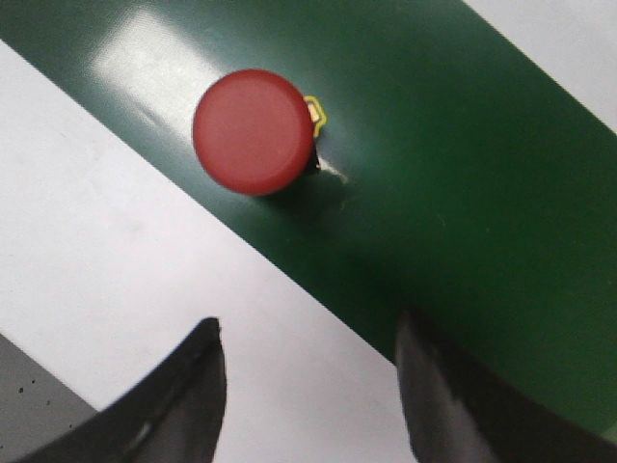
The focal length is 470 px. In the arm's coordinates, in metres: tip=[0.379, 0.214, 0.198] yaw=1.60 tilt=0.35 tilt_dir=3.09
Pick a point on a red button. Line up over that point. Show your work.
Red button: at (252, 124)
Going straight down, the gripper lands at: (308, 286)
Gap right in the image ≈ -0.018 m
Gap up in the image ≈ 0.063 m
Image right, in the arm's axes = (cos(yaw), sin(yaw)) = (cos(1.60), sin(1.60)) = (-0.029, 1.000)
Image up, in the arm's axes = (-sin(yaw), cos(yaw)) = (-1.000, -0.029)
Move = gap right × image right + gap up × image up = -0.018 × (-0.029, 1.000) + 0.063 × (-1.000, -0.029) = (-0.062, -0.020) m
New position = tip + move = (0.379, 0.214) + (-0.062, -0.020) = (0.317, 0.194) m
Length of the move = √((-0.062)² + (-0.020)²) = 0.065 m
Lined up before the move (within 0.02 m)? 0.065 ≥ 0.02, so no
